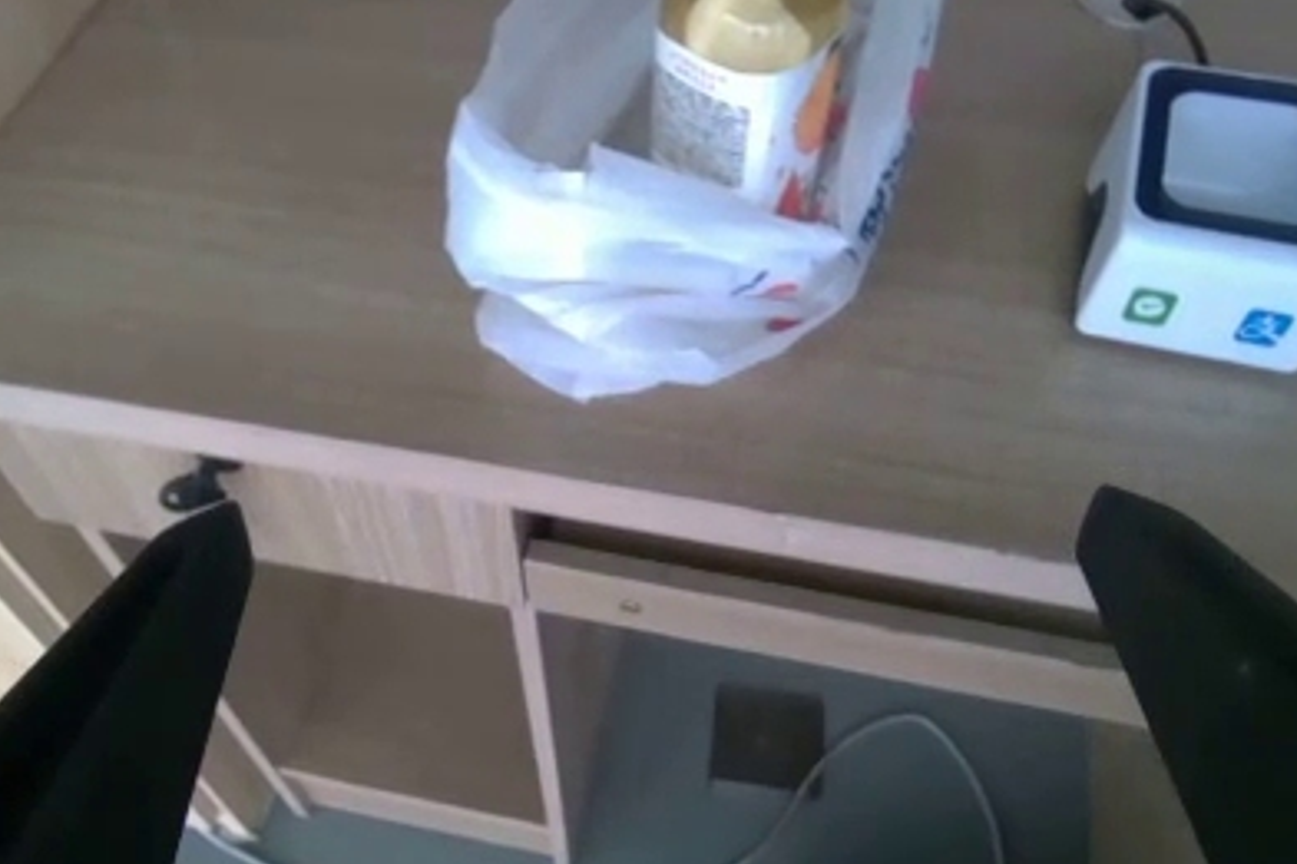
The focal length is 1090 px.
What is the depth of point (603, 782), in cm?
114.1
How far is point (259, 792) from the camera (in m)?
1.095
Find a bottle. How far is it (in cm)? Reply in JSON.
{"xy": [752, 14], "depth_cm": 38.3}
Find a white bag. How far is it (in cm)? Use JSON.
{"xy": [650, 279], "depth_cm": 43.3}
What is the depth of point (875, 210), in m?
0.472
